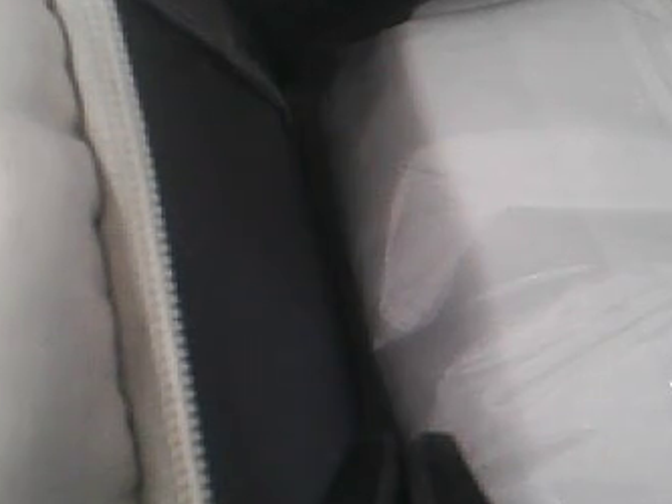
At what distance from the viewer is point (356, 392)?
0.204 metres

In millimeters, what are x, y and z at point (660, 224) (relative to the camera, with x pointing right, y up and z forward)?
(70, 6, 210)

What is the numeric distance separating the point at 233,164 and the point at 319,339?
44 millimetres

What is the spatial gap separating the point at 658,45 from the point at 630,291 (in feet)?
0.241

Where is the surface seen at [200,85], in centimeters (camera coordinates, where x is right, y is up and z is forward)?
(-3.2, 3.9, 23.4)

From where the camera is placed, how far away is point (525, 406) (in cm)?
19.3

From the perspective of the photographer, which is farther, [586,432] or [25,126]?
[586,432]

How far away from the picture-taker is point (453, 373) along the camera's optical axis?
20.2cm

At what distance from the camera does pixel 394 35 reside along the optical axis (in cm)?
26.3

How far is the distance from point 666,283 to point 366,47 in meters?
0.108

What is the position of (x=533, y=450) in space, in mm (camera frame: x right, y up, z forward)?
(38, -38, 188)

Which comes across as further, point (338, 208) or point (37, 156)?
point (338, 208)

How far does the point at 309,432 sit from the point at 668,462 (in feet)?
0.216

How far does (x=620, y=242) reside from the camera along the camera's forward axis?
0.209 meters

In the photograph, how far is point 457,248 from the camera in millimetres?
219

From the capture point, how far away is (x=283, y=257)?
0.211m

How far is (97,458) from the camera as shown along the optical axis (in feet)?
0.376

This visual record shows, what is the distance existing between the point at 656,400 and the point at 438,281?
0.053 m

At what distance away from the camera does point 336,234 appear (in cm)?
23.5

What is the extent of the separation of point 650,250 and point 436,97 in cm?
6.8

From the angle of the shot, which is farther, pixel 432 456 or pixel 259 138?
pixel 259 138
